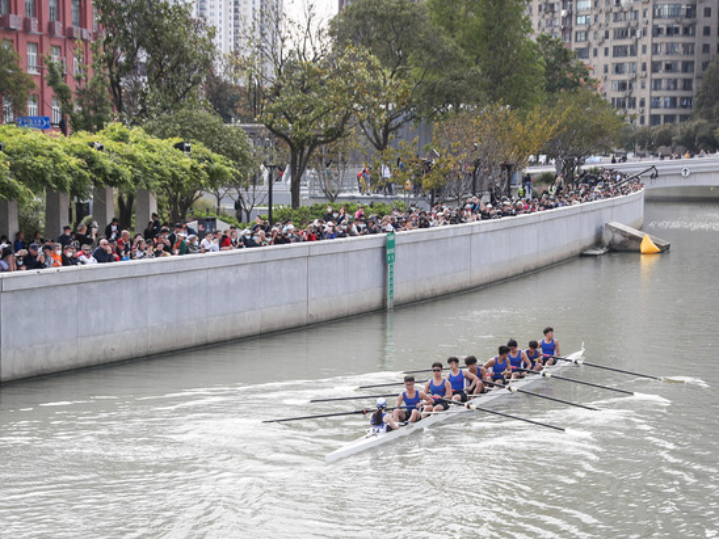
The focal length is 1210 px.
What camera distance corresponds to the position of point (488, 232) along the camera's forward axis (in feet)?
170

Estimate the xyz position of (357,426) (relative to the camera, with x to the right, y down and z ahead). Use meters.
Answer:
(-0.04, 3.49, 26.79)

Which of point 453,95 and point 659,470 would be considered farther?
point 453,95

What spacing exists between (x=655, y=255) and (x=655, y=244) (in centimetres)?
185

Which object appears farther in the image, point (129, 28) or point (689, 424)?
point (129, 28)

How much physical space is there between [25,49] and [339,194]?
70.9 ft

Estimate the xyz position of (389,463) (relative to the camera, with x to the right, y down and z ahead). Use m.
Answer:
(0.59, 3.88, 24.13)

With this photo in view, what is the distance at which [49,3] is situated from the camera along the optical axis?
256ft

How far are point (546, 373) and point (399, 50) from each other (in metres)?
49.4

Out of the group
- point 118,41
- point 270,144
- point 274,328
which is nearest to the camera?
point 274,328

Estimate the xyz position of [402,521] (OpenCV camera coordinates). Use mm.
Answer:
(736, 4348, 20844)

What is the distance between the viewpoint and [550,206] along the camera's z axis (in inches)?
2525

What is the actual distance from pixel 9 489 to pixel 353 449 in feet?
22.2

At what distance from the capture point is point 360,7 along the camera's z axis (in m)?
75.5

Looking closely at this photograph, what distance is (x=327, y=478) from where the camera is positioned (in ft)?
75.3

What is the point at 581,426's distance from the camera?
27.4m

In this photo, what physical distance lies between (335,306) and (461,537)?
20686 mm

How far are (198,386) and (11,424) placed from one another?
5.46 metres

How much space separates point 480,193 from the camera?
7755 cm

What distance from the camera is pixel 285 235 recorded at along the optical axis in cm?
3923

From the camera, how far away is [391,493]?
22.2 meters

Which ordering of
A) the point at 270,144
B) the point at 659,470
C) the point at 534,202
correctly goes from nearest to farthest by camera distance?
the point at 659,470, the point at 534,202, the point at 270,144
